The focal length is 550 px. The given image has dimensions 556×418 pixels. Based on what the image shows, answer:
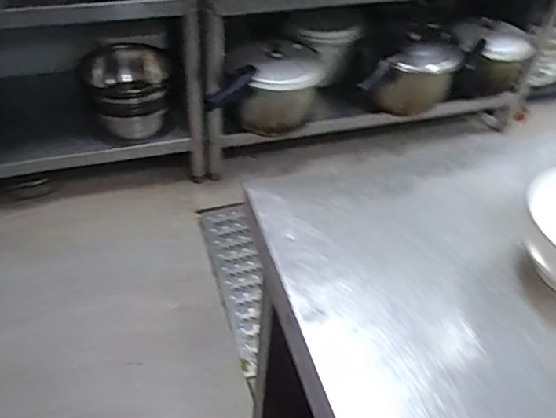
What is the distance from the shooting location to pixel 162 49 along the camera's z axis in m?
1.62

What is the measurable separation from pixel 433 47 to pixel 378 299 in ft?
4.89

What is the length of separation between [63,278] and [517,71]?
62.78 inches

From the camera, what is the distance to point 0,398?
1.19m

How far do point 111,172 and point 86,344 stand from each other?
1.803 ft

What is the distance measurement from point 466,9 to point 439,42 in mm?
145

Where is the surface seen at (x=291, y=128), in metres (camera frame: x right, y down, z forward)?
(0.044, -0.256, 1.739)

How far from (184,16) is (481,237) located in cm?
107.8

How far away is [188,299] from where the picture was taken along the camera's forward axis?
62.69 inches

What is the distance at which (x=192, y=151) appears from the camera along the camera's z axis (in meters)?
1.69

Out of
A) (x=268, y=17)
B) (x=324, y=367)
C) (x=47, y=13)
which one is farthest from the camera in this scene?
(x=268, y=17)

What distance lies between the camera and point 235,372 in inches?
52.92

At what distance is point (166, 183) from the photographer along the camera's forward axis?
1765 millimetres

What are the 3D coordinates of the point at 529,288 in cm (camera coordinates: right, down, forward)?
(23.1, 7.3, 50.2)

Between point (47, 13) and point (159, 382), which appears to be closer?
point (47, 13)

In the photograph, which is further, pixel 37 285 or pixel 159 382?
pixel 37 285

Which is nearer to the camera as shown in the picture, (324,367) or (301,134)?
(324,367)

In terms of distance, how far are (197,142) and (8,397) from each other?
85.0 cm

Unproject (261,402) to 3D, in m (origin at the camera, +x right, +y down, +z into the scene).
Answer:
(-0.024, 0.293, 0.829)

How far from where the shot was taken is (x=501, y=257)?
54.1cm

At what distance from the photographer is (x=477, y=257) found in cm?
54.5

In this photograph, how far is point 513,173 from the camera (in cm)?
64.5

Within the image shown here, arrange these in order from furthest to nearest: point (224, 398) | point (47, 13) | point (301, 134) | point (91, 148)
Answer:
point (301, 134) > point (91, 148) > point (224, 398) > point (47, 13)
